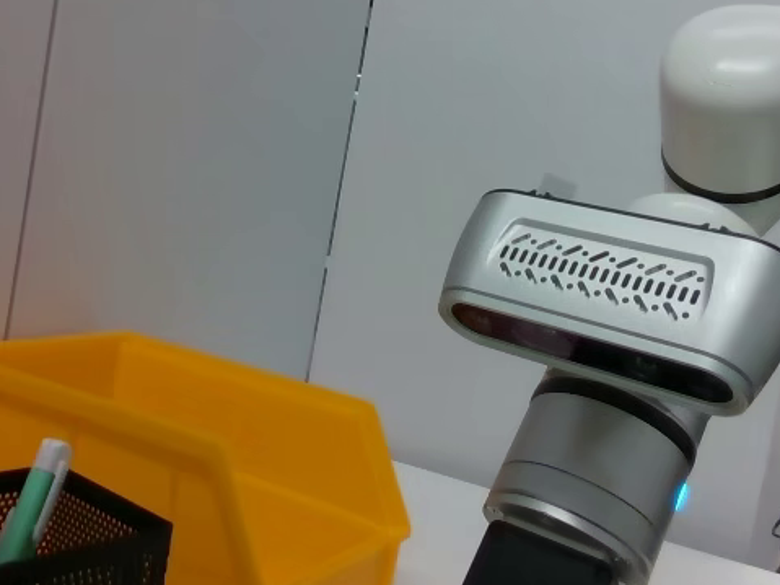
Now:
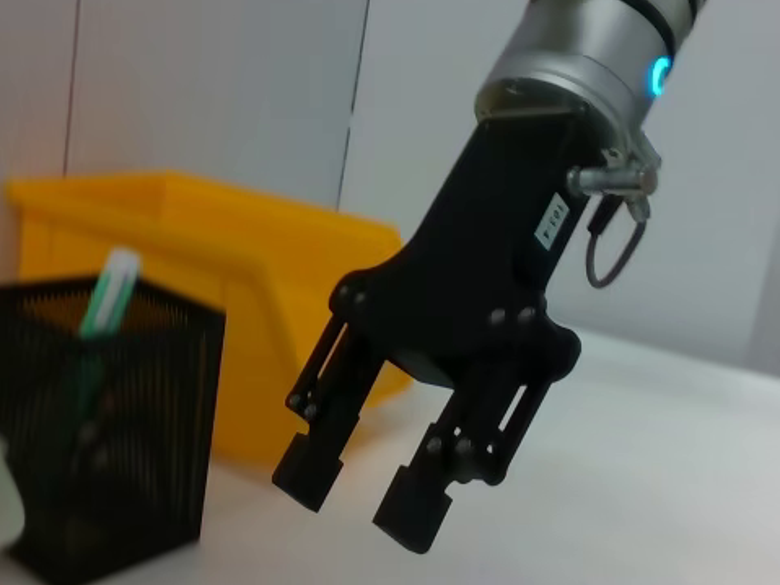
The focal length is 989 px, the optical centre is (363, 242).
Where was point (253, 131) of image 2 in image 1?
[222, 286]
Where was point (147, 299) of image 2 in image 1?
[80, 503]
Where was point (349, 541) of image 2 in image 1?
out of view
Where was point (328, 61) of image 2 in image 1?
[304, 213]
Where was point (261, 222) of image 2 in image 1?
[224, 393]
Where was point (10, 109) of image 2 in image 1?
out of view
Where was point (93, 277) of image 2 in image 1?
[19, 474]
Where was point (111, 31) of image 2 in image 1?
[71, 182]
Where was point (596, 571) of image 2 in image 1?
out of view
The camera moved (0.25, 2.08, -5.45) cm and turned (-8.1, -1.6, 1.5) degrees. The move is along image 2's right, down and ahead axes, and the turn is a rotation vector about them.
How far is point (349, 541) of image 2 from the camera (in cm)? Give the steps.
Match in image 1: out of view, so can't triangulate
Estimated depth ≈ 46.0 cm
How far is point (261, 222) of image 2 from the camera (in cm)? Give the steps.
Match in image 1: (224, 393)
Lens distortion: small
Without the rotation = (224, 393) rotated by (8.1, 1.6, -1.5) degrees = (256, 255)
Disparity in y = 255 - 222 = 33 px
Pixels from centre = 255 - 242 = 13 px
Depth = (focal length * move down - pixels from centre * move ahead) / disparity = (989 * 2.08 - 13 * (-5.45)) / 33 = (2057.12 - (-70.85)) / 33 = 2127.97 / 33 = 64.5 cm
